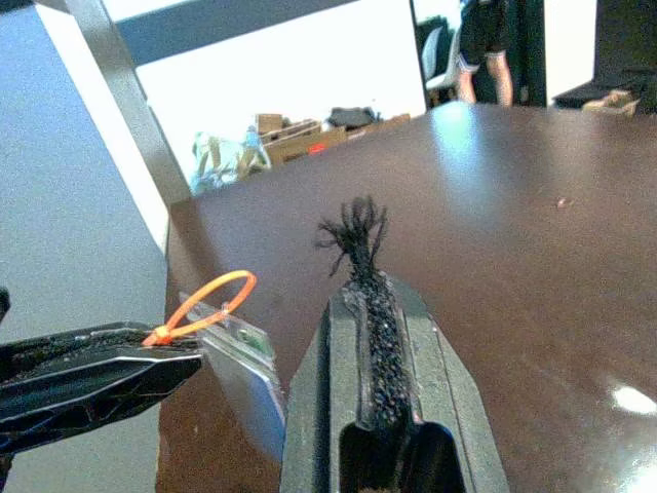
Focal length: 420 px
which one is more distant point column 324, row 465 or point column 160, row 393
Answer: point column 160, row 393
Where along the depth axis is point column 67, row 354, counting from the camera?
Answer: ~13.8 cm
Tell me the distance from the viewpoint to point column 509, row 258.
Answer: ~37.7 cm
